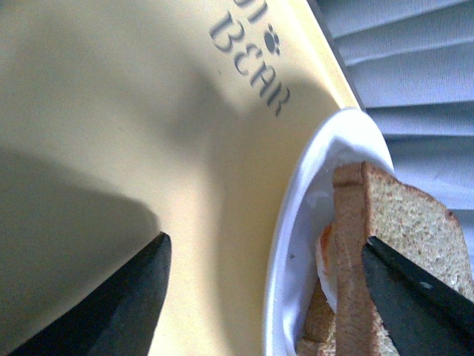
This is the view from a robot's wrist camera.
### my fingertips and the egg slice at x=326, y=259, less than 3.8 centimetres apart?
No.

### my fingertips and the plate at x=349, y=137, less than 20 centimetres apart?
Yes.

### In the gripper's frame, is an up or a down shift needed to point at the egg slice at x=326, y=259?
Down.

